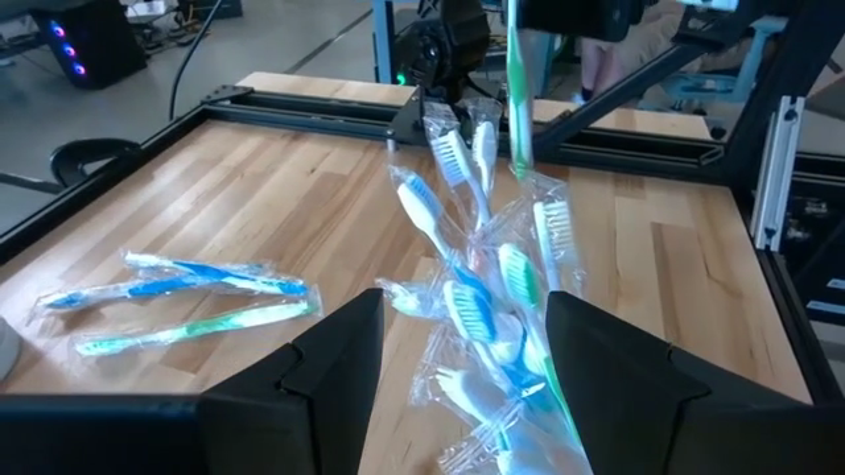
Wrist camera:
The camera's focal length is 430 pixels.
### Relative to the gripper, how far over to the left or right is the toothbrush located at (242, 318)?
left by 169 millimetres

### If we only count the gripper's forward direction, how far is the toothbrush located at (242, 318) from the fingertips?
226 millimetres

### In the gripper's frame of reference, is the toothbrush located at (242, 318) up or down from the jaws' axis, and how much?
down by 134 millimetres

